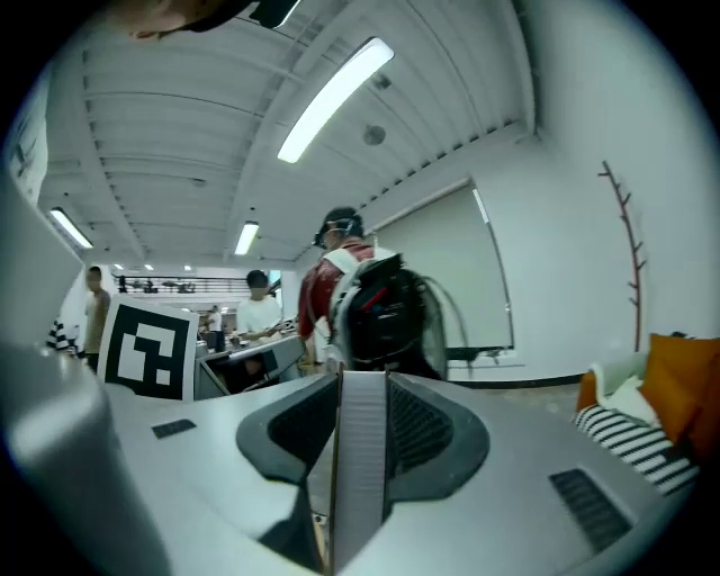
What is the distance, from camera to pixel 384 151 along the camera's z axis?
5.485 ft

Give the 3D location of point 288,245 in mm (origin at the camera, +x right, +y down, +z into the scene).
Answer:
(-1685, -999, 3719)

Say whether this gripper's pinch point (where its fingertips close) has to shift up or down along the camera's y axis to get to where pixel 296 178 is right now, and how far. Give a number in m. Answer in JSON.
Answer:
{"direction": "up", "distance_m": 1.456}

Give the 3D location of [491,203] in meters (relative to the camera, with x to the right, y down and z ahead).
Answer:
(1.510, -0.995, 1.565)

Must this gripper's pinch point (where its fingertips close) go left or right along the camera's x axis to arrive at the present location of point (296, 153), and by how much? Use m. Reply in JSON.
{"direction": "left", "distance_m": 0.551}

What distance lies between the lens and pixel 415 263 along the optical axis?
8.031ft

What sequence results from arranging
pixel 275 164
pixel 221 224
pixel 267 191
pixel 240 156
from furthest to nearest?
pixel 221 224 > pixel 267 191 > pixel 275 164 > pixel 240 156

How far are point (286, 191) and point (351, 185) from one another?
92.0cm

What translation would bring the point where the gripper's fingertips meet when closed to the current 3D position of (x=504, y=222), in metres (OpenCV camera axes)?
(1.604, -0.793, 1.380)

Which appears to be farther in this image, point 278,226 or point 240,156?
point 278,226

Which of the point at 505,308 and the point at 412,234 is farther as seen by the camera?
the point at 412,234

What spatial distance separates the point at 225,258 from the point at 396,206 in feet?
12.43

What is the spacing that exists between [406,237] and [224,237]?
339.0 cm

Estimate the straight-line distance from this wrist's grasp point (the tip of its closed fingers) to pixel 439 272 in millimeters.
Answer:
2379

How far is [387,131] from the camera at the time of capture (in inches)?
54.97

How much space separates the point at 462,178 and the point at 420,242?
1050 millimetres

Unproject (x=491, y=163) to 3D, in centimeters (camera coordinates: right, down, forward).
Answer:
(158.1, -152.1, 147.9)

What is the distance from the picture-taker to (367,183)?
2.22 meters

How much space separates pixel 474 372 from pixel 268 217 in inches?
148.37

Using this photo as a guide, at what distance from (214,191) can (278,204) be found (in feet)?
3.05

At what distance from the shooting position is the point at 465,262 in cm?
195.9

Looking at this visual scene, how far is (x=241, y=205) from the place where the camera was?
1.97 m

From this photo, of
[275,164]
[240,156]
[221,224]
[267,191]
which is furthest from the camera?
[221,224]

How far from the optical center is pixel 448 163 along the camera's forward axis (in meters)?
1.82

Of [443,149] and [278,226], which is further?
[278,226]

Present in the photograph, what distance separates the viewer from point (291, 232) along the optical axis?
3186 millimetres

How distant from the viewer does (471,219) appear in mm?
1864
